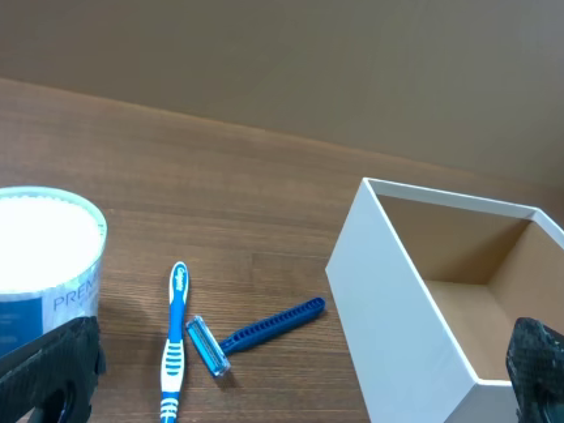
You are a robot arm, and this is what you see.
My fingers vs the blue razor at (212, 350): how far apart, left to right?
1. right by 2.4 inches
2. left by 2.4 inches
2
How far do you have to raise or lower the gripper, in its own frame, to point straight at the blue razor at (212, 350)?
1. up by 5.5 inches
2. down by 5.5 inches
2
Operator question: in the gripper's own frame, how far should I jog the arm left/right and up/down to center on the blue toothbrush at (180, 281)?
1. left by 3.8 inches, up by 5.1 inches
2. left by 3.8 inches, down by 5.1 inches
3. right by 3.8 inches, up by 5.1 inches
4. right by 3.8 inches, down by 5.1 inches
2
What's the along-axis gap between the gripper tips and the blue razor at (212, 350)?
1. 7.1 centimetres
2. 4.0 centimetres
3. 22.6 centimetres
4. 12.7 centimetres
4
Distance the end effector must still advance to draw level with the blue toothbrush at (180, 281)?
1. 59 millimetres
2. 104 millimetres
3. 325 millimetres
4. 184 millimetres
4
